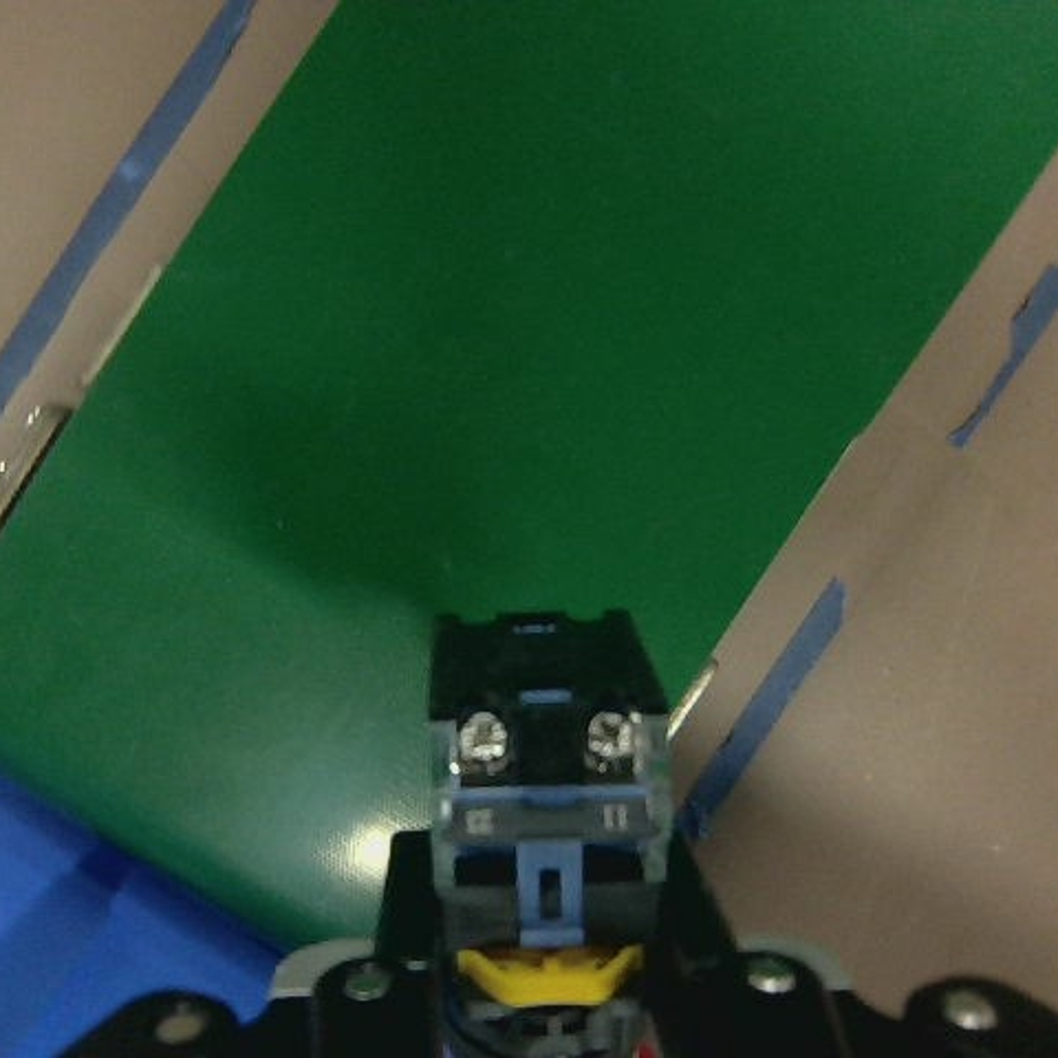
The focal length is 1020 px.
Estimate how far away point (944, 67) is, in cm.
21.5
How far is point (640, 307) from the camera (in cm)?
21.8
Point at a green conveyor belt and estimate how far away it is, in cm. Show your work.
Position in the image: (552, 287)
Opposite edges: (239, 164), (785, 534)
Apparent size = √((785 - 239)² + (534 - 164)²) = 660 px
Real size ≈ 14.1 cm
Depth = focal length × real size / apparent size = 1020 × 14.1 / 660 = 21.8 cm
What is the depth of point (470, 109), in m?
0.218
